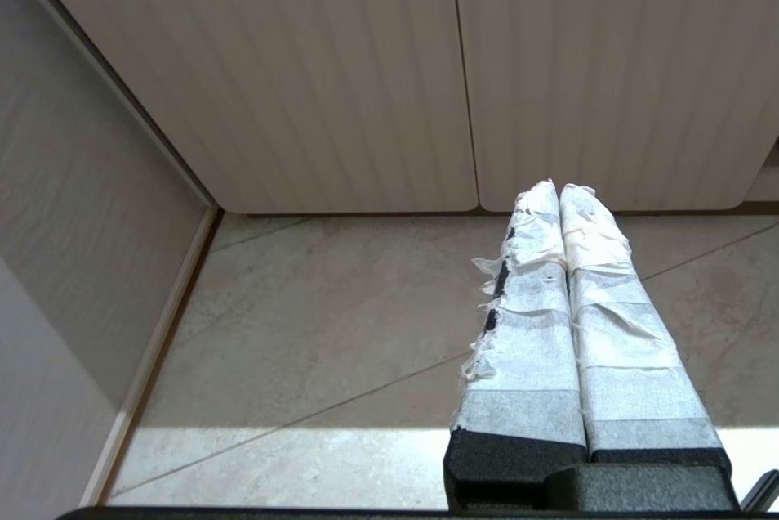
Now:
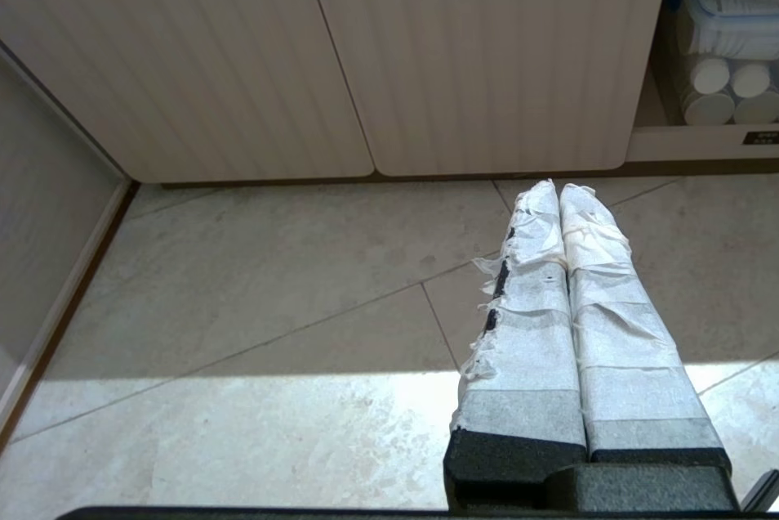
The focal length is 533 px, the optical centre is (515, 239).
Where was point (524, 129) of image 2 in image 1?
[646, 169]
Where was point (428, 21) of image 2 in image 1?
[573, 60]
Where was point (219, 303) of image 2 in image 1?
[318, 346]
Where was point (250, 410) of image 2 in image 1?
[361, 467]
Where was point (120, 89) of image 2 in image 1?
[229, 122]
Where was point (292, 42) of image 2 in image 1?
[423, 79]
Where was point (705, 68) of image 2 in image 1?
out of view
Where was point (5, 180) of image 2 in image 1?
[110, 217]
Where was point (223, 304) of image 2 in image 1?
[322, 347]
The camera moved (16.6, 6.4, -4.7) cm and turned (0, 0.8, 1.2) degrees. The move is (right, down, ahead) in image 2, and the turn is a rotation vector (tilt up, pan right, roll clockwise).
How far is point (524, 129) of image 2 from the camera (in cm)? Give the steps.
In image 1: (646, 169)
Lens distortion: small
Corrected for the turn = (646, 169) rotated by (0, -0.8, -1.2) degrees = (637, 167)
Shift in x = 637 - 524 = 113 px
Pixels from centre = 637 - 515 = 122 px
Depth = (focal length * move right - pixels from centre * move ahead) / shift = (533 * 16.6 - 122 * (-4.7)) / 113 = (8847.8 - (-573.4)) / 113 = 9421.2 / 113 = 83.4 cm
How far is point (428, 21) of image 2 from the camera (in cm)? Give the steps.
In image 1: (573, 60)
Lens distortion: small
Corrected for the turn = (573, 60) rotated by (0, -0.8, -1.2) degrees = (562, 59)
Shift in x = 562 - 428 = 134 px
Pixels from centre = 562 - 515 = 47 px
Depth = (focal length * move right - pixels from centre * move ahead) / shift = (533 * 16.6 - 47 * (-4.7)) / 134 = (8847.8 - (-220.9)) / 134 = 9068.7 / 134 = 67.7 cm
